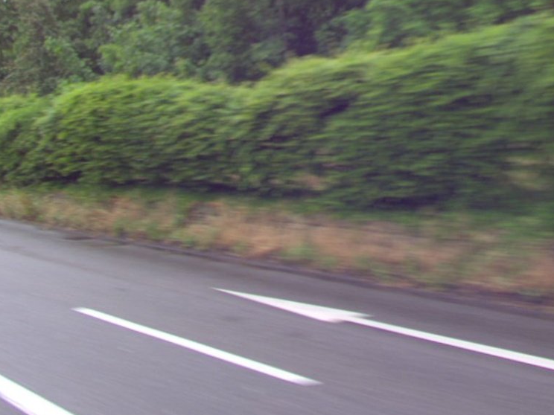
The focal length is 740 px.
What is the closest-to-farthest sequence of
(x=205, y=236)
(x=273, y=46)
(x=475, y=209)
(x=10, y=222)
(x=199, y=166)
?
(x=475, y=209), (x=205, y=236), (x=199, y=166), (x=10, y=222), (x=273, y=46)

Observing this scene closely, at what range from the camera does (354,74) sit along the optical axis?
8732mm

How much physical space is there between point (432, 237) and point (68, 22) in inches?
1074

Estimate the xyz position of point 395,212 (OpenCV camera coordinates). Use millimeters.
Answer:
(1402, 57, 8663)

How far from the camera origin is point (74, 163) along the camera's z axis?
14.5m

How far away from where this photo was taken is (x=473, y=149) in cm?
776

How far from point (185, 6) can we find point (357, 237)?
56.4 ft

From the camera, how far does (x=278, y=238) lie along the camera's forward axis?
9.97 metres

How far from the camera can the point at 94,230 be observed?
42.7 feet

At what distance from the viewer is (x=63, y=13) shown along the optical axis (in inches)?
1307

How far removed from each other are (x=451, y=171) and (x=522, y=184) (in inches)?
30.5

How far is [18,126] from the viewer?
53.0 ft

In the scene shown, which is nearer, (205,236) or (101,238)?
(205,236)

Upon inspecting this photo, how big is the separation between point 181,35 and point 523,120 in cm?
1822

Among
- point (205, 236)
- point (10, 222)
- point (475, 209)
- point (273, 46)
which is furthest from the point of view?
point (273, 46)

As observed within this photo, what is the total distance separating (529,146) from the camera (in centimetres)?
731

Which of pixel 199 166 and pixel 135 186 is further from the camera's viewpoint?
pixel 135 186

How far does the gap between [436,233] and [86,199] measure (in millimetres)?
7835

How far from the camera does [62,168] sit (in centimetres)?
1499

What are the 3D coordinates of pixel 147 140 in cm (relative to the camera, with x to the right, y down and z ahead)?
(-222, -115, 1301)

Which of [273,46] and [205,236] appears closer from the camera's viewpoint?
[205,236]

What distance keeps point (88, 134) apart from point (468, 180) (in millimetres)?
7993

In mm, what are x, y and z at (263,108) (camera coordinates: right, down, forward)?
(-176, -1318, 10171)
